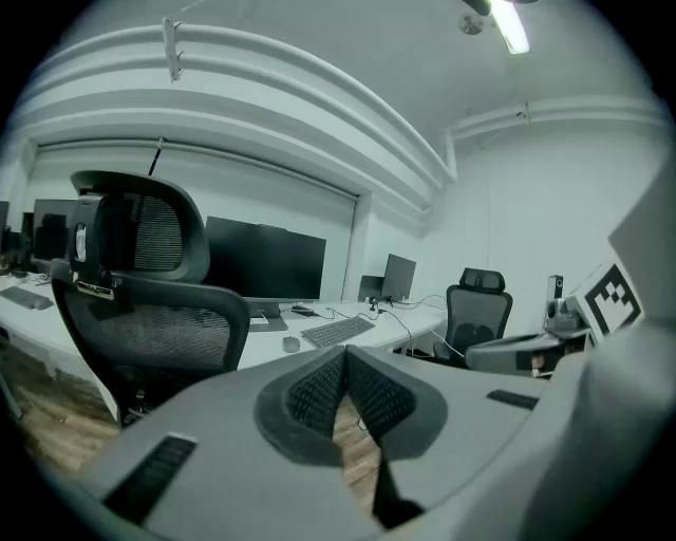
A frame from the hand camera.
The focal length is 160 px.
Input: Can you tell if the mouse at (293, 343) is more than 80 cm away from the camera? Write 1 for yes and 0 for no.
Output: 0
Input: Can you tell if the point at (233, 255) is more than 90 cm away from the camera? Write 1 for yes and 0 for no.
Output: 0
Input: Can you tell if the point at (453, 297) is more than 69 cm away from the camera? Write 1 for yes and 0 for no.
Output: 1
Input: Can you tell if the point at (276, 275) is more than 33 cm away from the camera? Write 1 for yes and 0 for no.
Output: 1
